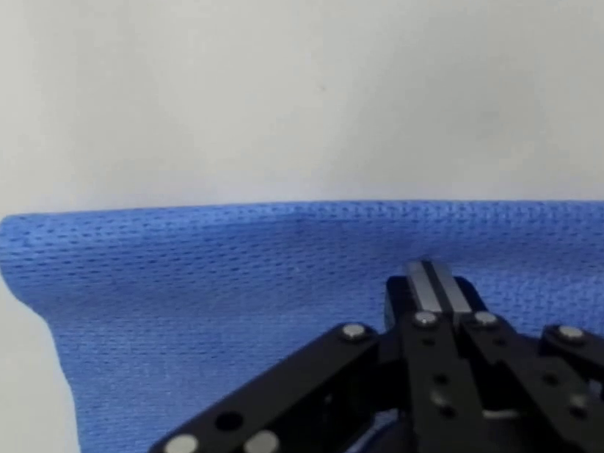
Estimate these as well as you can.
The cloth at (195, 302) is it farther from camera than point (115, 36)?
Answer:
Yes.
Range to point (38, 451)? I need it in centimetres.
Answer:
It's 23.3 centimetres away.
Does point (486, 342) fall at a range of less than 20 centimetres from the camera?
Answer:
Yes.
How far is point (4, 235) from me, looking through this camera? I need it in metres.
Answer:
Depth: 0.169 metres.
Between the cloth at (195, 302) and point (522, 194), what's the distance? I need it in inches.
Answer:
About 4.4 inches, straight-line.
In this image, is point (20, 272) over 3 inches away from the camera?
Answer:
Yes.
